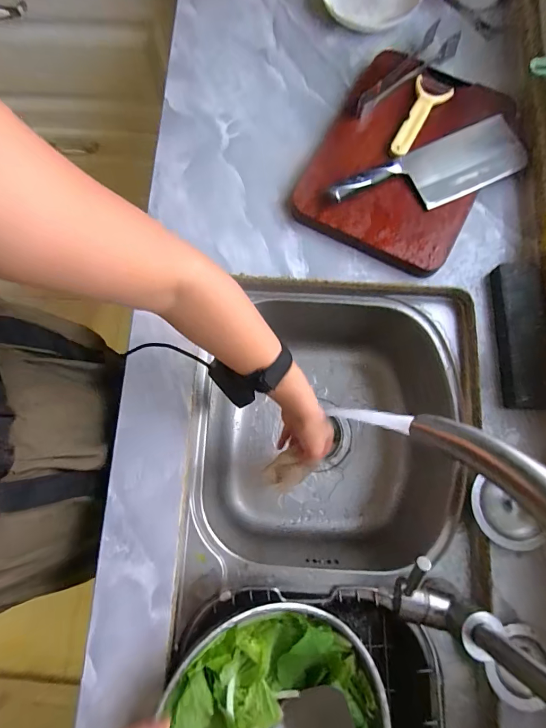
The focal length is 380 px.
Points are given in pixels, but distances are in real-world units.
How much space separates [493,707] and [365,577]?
0.195 meters

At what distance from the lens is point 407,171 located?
583mm

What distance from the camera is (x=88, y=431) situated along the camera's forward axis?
46.8cm

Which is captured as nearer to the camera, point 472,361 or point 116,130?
point 472,361

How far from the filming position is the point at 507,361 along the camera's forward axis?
1.807 feet

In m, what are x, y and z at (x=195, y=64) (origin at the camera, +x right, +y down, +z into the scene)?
(-0.136, -0.512, 0.673)

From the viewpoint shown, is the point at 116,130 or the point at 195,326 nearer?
the point at 195,326

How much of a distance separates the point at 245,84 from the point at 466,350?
576mm

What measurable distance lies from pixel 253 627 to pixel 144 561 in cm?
15.6

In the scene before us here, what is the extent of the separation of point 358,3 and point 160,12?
0.428 m

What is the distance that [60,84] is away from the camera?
0.971m

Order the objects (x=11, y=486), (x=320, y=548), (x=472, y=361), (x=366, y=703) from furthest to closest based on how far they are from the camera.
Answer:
(x=320, y=548)
(x=472, y=361)
(x=366, y=703)
(x=11, y=486)

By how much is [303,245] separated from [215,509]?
47.0cm

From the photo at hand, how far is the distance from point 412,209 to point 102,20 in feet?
2.724

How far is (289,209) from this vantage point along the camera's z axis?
59.1cm

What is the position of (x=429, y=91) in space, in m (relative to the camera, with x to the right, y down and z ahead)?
(0.242, -0.422, 0.621)

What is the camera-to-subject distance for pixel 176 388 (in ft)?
1.676

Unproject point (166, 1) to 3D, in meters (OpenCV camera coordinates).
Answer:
(-0.223, -0.748, 0.816)

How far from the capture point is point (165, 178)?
0.595 meters

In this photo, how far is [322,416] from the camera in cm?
50.3

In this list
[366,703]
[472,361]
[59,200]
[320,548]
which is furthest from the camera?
[320,548]

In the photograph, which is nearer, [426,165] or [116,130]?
[426,165]

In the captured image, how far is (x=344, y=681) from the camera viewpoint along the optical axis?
430 mm
